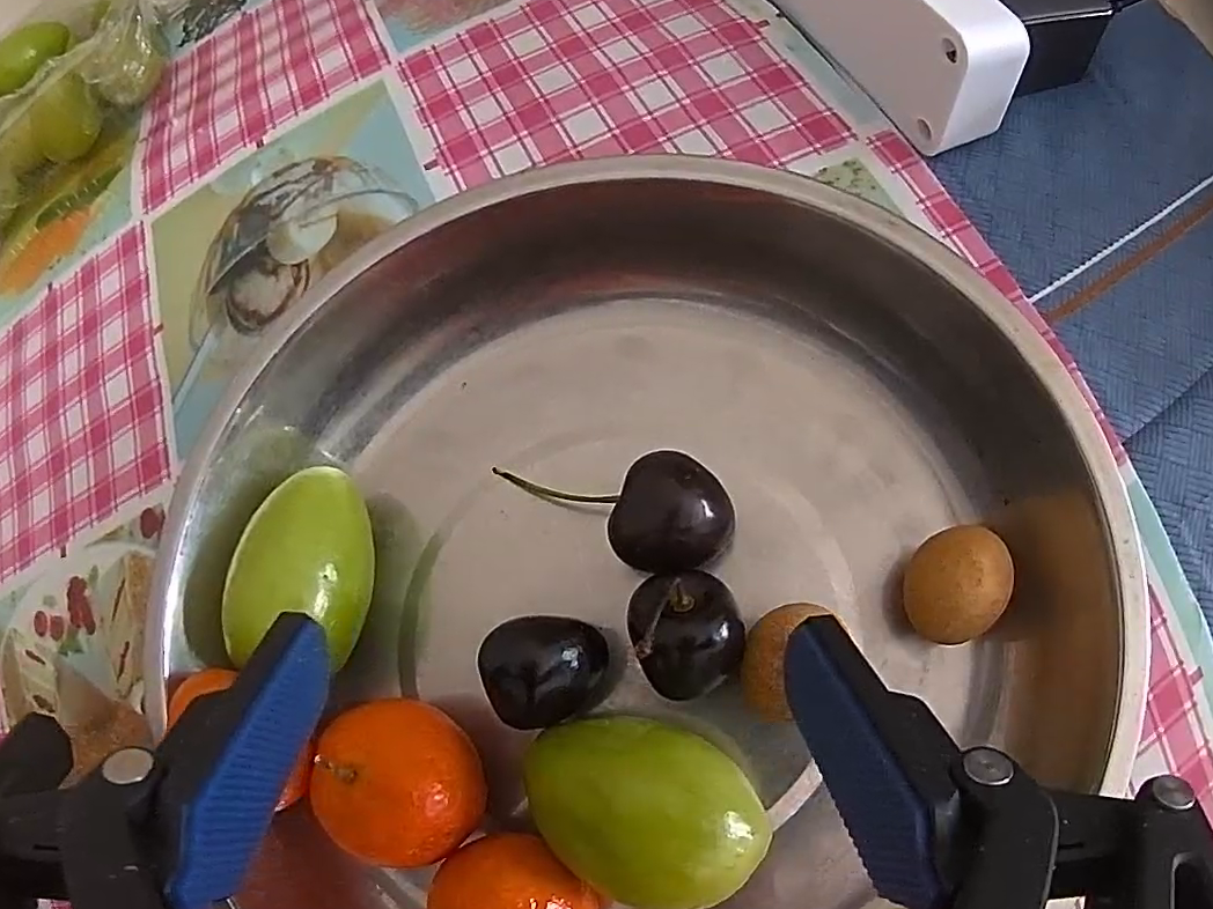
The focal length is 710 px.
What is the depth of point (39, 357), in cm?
25.5
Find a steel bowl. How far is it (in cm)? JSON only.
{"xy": [552, 325], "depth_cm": 19.4}
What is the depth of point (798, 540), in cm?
16.4
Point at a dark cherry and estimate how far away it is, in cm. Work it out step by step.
Location: (682, 616)
Edges: (634, 648), (740, 617)
Size in pixels = sqrt((740 - 634)^2 + (648 - 617)^2) = 110 px
True size: about 2.3 cm
Depth = focal length * true size / size in pixels = 710 * 2.3 / 110 = 14.8 cm
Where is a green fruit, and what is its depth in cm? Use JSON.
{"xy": [637, 805], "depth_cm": 12.1}
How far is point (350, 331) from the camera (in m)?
0.18
